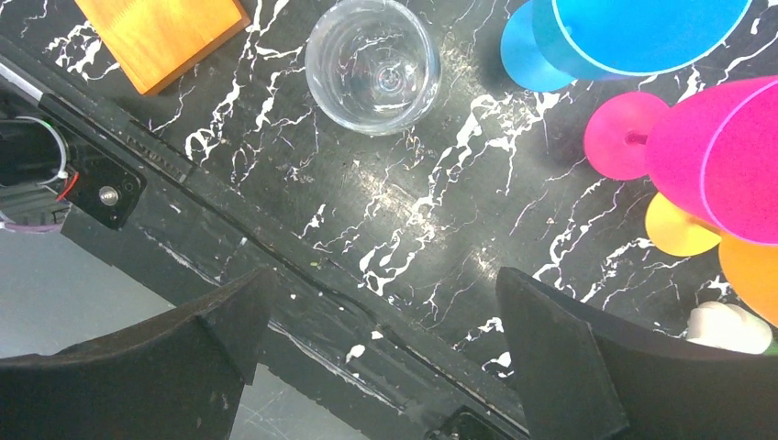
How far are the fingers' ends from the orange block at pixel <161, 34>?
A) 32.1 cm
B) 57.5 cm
A
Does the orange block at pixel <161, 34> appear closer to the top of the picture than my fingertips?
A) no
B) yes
B
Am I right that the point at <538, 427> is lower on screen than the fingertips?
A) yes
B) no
A
